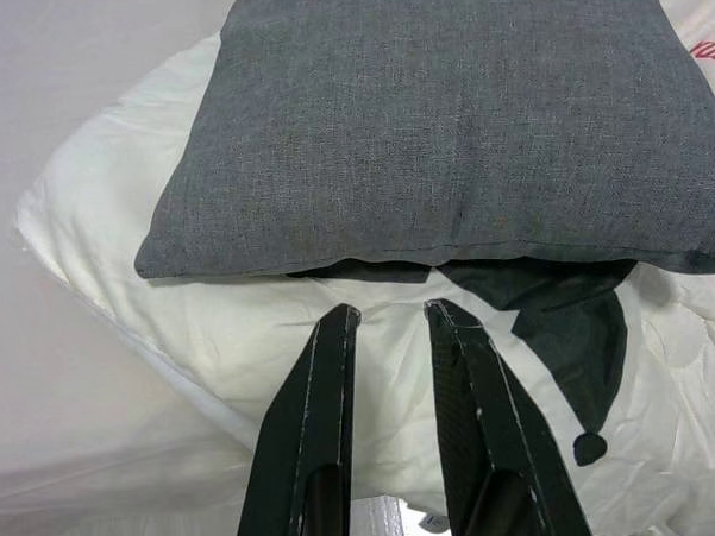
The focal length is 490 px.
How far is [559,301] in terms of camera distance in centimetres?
26.6

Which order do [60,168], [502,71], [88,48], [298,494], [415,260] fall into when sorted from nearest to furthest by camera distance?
1. [298,494]
2. [502,71]
3. [415,260]
4. [60,168]
5. [88,48]

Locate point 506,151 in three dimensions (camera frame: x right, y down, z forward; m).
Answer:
(0.062, -0.049, 0.202)

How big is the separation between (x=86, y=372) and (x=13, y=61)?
0.38 meters

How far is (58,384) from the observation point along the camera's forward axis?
350 millimetres

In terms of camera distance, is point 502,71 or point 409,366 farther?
point 409,366

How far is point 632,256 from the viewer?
22.7 cm

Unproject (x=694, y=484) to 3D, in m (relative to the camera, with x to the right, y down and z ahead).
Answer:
(0.193, 0.124, 0.276)

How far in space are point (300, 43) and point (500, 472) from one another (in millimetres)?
217

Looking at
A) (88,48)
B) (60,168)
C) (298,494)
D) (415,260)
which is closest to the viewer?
(298,494)

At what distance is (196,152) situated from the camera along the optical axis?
23.2cm

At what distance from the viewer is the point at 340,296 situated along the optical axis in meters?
0.28

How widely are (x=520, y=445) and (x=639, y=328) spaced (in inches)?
9.80

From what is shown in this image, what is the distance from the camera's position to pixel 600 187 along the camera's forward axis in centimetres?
20.0

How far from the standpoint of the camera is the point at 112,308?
0.892 feet

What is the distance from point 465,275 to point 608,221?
0.08 m

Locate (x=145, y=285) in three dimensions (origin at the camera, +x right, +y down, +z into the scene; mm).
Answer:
(-113, 10, 259)

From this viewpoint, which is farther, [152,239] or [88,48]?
[88,48]

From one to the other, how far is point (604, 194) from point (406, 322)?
118 mm

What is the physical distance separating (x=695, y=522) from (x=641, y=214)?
214mm

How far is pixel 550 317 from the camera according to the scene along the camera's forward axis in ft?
0.85

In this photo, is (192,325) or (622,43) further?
(192,325)

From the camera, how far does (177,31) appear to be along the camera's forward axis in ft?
1.63
